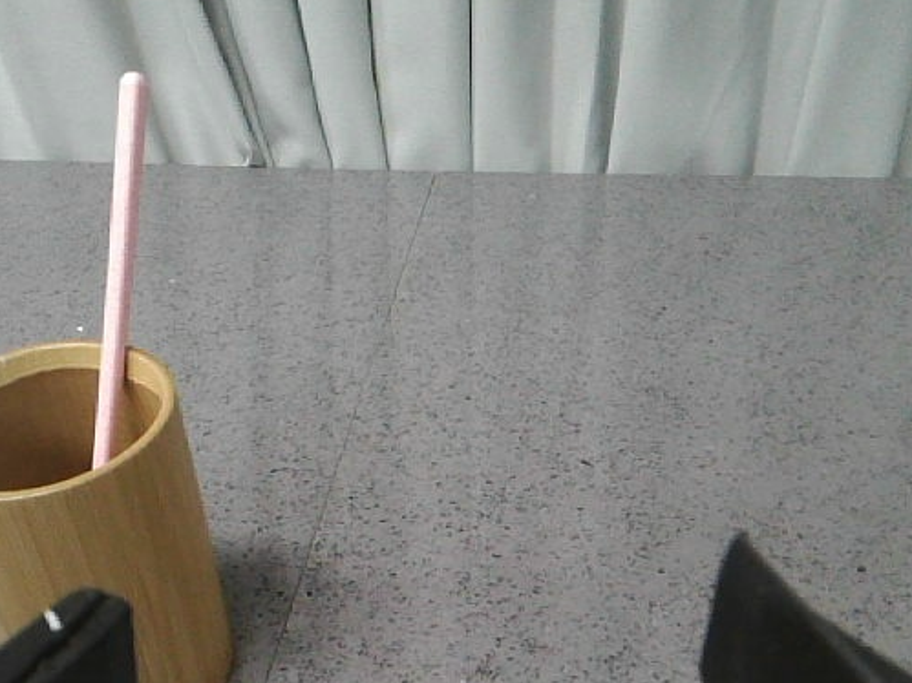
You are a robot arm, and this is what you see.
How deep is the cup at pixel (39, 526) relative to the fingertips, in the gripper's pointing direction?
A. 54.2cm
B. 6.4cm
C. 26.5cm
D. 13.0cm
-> D. 13.0cm
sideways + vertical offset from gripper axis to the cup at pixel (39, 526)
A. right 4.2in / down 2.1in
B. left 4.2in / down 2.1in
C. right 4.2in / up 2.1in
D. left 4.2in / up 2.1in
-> B. left 4.2in / down 2.1in
